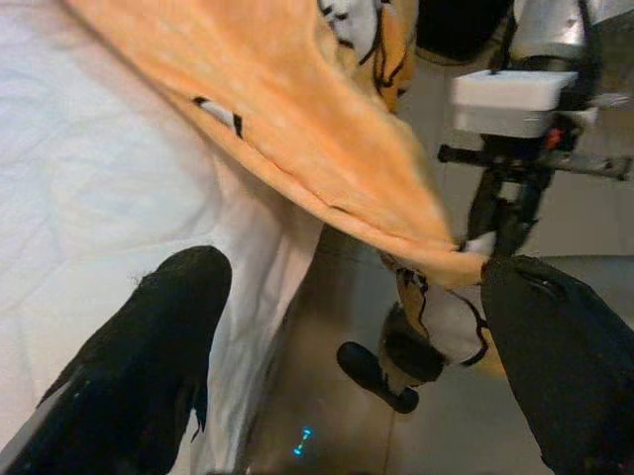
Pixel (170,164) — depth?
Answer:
about 290 mm
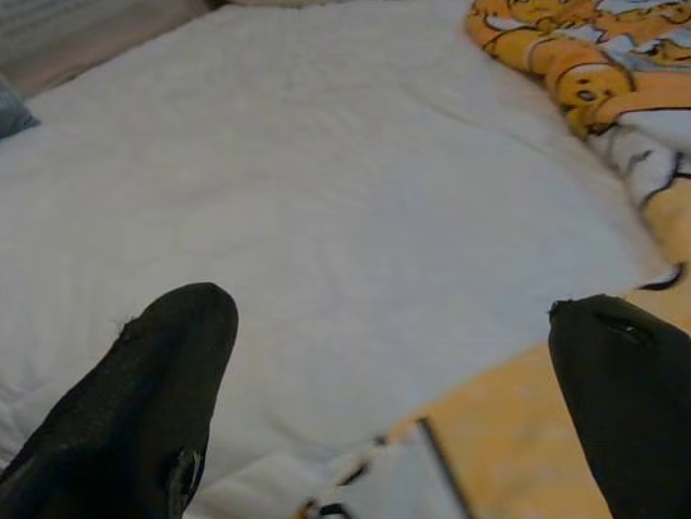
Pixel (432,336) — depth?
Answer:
about 392 mm
